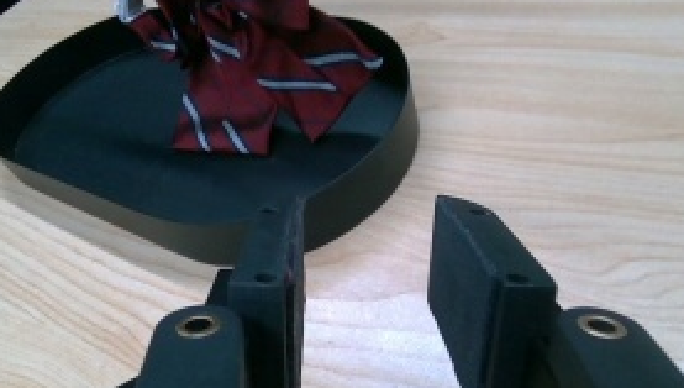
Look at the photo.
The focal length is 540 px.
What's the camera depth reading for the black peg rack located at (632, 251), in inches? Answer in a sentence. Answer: This image doesn't seem to have a black peg rack in it.
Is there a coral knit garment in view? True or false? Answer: False
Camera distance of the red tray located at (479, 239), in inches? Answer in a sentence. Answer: I don't see a red tray.
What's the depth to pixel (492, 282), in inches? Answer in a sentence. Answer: In camera coordinates, pixel (492, 282) has a depth of 3.0 in.
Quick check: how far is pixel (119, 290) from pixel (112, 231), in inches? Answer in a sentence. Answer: Pixel (112, 231) lies at a distance from pixel (119, 290) of about 1.7 in.
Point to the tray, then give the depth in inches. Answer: (346, 191), 8.6 in
